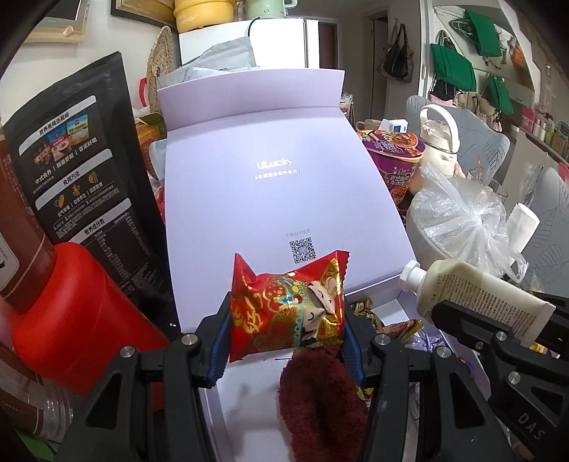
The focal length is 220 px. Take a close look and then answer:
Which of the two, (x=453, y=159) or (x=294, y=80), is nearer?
(x=294, y=80)

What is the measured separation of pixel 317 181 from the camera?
20.0 centimetres

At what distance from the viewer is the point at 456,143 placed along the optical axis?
266mm

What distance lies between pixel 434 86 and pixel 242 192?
1.911m

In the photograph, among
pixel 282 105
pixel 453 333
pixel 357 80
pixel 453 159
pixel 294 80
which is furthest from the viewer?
pixel 357 80

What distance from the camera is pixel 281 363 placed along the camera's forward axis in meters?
0.181

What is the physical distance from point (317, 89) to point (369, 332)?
0.868ft

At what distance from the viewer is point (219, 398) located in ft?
0.506

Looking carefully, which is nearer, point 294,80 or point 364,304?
point 364,304

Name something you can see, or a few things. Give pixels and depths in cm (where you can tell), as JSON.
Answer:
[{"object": "dark red fluffy scrunchie", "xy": [320, 405], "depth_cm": 11.5}, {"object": "lid", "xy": [277, 185], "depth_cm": 19.5}, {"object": "red-capped jar", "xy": [82, 320]}, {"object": "black pouch", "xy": [76, 185]}]

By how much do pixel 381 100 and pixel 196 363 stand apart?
298.2 cm

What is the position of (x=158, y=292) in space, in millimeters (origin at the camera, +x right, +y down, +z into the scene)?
(-140, 59, 212)

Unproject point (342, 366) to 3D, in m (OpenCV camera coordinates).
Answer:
(0.043, 0.092, 0.136)

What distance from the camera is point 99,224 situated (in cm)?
13.8

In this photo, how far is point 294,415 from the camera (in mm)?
110

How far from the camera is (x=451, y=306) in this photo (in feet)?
0.291

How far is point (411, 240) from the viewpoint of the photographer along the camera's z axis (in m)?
0.208

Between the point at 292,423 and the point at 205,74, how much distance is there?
452mm
